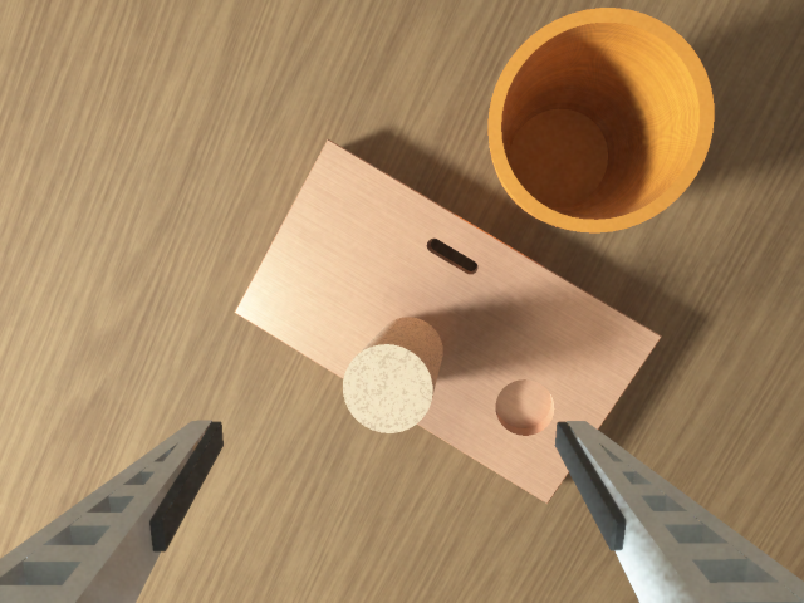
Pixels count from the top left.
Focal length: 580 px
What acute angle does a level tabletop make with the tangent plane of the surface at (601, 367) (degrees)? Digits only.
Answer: 0
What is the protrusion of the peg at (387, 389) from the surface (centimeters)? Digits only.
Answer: 5.9
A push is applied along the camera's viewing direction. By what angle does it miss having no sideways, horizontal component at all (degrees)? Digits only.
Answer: 10
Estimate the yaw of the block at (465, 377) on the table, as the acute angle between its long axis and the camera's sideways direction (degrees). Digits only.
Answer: 30
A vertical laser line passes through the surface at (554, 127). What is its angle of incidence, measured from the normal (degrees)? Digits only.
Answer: 0
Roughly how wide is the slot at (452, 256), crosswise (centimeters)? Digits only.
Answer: 0.6
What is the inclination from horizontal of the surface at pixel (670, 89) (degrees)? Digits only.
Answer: 86
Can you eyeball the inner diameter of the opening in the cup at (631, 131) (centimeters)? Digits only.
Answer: 5.2
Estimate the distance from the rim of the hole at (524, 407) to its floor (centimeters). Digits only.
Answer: 0.9
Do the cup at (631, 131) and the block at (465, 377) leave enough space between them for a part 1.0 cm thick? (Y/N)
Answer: Y
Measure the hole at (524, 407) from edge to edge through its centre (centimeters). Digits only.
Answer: 2.3
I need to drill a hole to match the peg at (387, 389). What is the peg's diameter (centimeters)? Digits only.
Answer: 2.8
